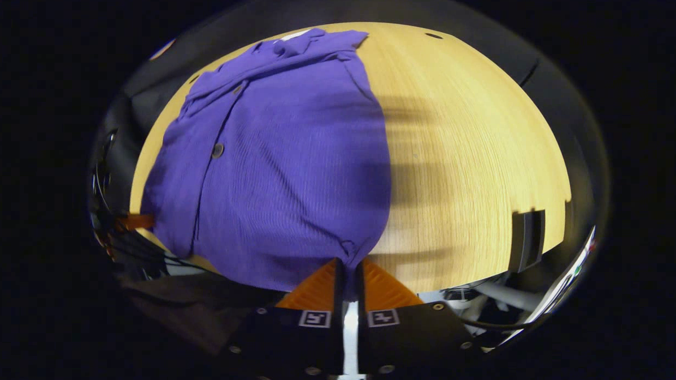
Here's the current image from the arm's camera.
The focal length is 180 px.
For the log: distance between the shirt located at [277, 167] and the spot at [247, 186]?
4 centimeters.
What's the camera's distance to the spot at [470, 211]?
13 centimeters.
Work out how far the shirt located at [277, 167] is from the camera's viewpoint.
15 centimeters.
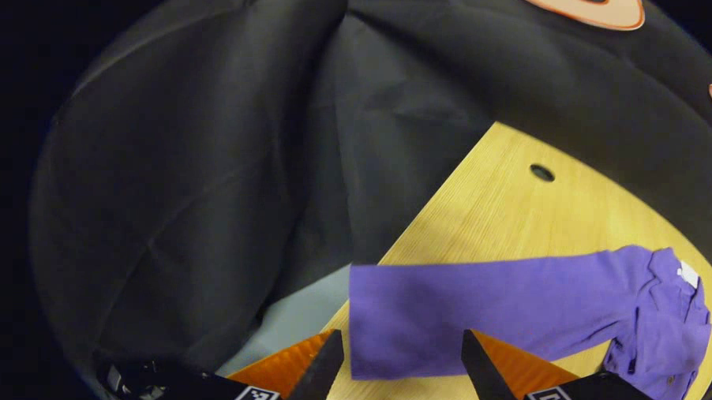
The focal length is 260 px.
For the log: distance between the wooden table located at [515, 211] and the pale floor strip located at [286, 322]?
87 centimeters.
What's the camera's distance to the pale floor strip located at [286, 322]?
82 centimeters.
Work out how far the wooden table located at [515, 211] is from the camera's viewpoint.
31 centimeters.
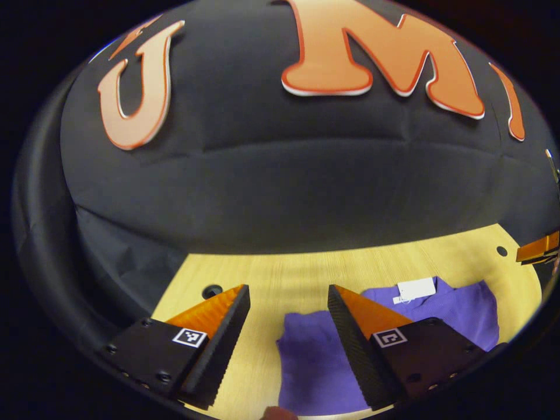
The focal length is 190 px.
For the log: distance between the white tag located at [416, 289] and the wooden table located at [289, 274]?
29 centimeters.
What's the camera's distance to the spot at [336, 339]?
24 centimeters.
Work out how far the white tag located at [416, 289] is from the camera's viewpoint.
28 centimeters.
